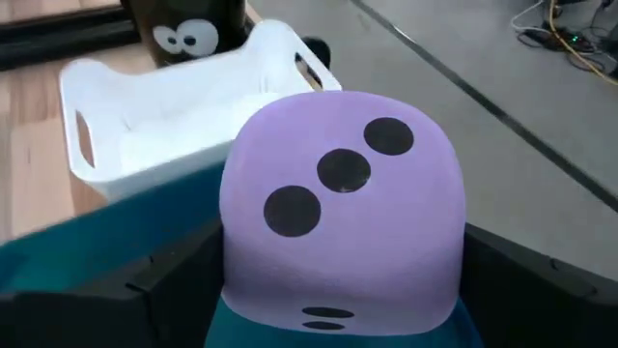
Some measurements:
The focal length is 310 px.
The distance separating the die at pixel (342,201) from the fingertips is 0.025 m.
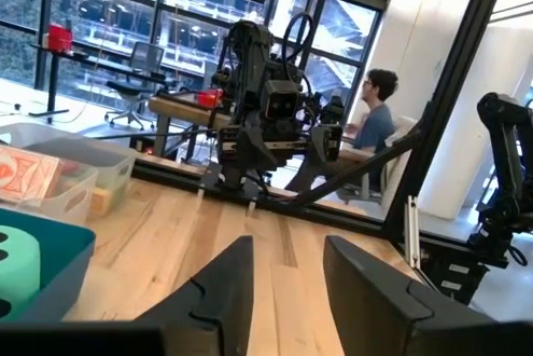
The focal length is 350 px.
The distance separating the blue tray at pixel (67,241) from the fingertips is 0.307 m.
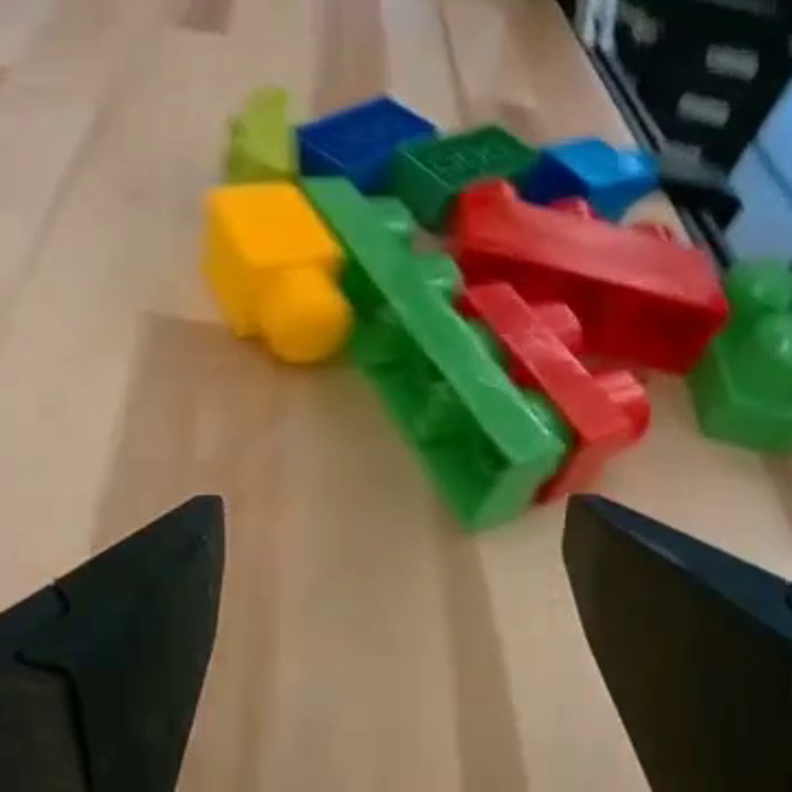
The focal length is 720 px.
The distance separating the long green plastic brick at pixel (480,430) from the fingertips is 0.081 m.
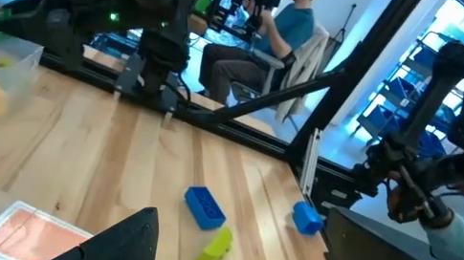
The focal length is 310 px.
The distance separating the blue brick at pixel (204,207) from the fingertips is 0.329 m.
